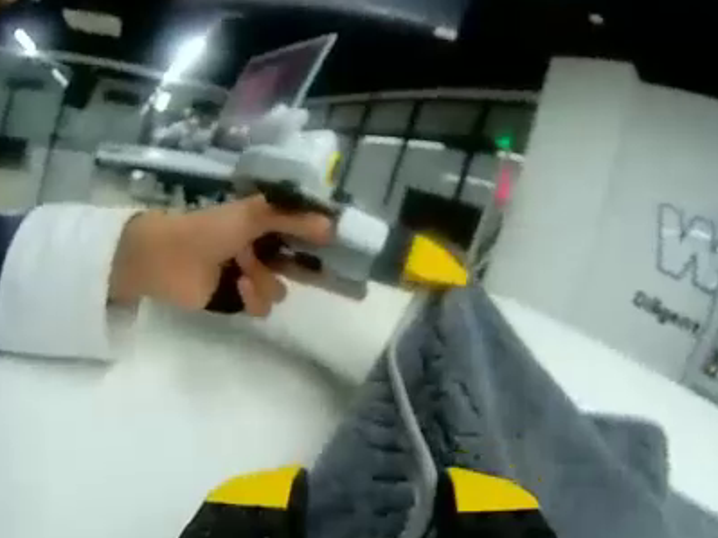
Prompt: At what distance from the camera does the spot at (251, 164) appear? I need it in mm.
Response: About 260 mm

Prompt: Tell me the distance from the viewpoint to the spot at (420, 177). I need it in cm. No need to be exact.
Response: About 436 cm

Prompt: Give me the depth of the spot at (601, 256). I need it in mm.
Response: About 2301 mm

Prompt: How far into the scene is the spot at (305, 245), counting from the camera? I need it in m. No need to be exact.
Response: About 0.26 m

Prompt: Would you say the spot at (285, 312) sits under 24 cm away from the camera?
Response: No

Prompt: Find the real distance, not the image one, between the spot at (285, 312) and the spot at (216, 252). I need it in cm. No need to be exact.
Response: About 19 cm

